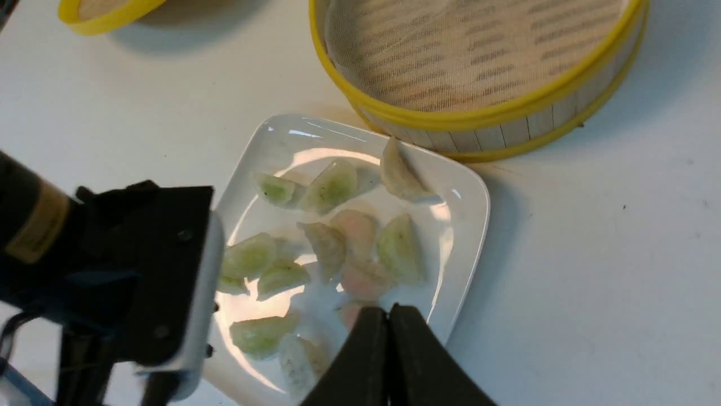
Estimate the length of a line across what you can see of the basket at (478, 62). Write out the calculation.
Physical span ≈ 21.5 cm
Edge pixels: (333, 81), (622, 81)
Apparent span = 622 − 333 = 289 px
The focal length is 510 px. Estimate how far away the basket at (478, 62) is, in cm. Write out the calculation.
Depth = focal length × physical span ÷ apparent span = 510 × 21.5 ÷ 289 = 37.9 cm
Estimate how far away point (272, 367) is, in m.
0.41
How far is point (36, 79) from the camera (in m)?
0.64
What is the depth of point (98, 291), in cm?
25.4
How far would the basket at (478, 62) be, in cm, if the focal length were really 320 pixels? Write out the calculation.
Depth = focal length × physical span ÷ apparent span = 320 × 21.5 ÷ 289 = 23.8 cm
